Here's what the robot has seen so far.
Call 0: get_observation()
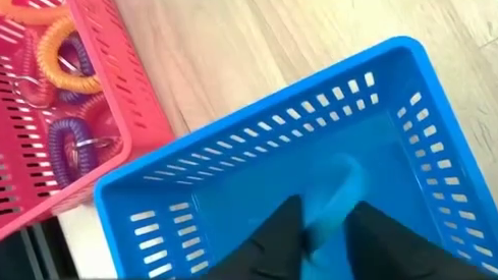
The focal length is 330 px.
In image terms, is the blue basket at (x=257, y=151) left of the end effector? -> Yes
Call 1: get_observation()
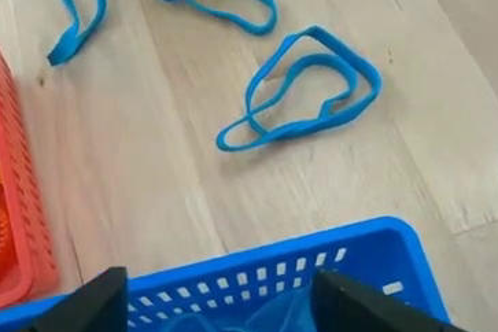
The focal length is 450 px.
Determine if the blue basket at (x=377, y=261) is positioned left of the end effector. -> No
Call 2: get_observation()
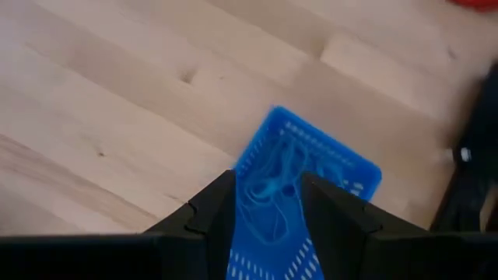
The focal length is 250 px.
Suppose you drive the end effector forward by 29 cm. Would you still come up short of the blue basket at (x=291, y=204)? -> No
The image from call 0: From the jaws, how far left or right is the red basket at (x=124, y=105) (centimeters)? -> 9.2 cm left
